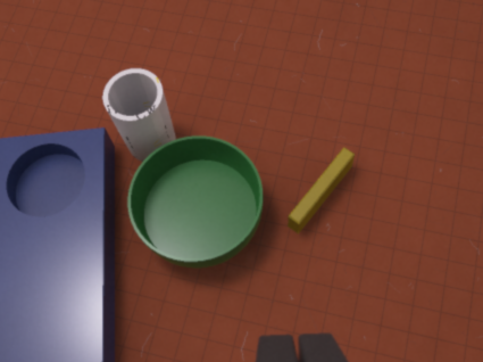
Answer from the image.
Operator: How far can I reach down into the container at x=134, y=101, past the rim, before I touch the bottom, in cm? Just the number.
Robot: 5
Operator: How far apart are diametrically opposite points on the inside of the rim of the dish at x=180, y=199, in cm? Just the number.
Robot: 7
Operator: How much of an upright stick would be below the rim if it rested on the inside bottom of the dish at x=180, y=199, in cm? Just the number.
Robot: 2
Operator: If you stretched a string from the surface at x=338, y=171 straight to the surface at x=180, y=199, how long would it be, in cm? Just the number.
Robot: 9
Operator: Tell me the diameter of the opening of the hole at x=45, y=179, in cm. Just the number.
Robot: 4
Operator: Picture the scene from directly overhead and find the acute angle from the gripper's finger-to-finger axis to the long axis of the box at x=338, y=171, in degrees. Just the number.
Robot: 49
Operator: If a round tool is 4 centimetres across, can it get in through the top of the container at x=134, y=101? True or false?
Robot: false
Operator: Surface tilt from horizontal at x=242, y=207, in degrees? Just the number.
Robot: 0
